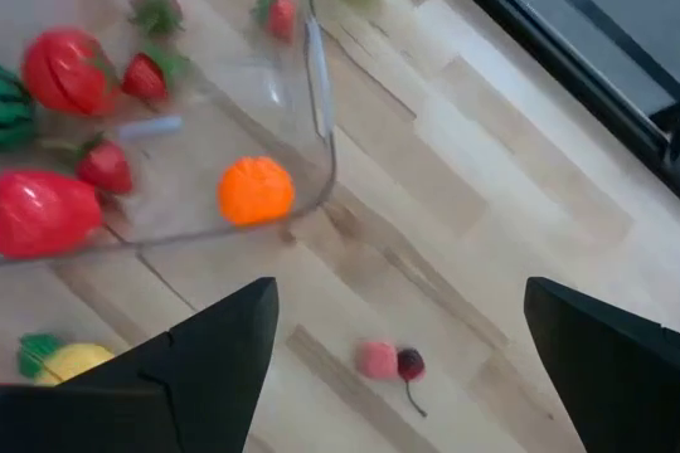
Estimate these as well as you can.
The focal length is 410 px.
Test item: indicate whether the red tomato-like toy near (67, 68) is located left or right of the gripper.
Should be left.

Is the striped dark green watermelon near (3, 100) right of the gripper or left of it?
Looks like left.

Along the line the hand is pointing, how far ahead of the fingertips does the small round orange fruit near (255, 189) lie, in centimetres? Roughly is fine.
About 17cm along the axis.

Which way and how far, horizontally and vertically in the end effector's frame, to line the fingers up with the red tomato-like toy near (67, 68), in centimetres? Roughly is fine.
Move 20cm left and 6cm up.

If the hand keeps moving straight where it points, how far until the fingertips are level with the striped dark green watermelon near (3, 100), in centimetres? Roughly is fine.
Estimated 16cm.

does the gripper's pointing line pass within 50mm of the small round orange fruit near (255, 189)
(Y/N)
N

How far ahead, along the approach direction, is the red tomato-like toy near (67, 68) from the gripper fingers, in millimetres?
The red tomato-like toy near (67, 68): 177mm.

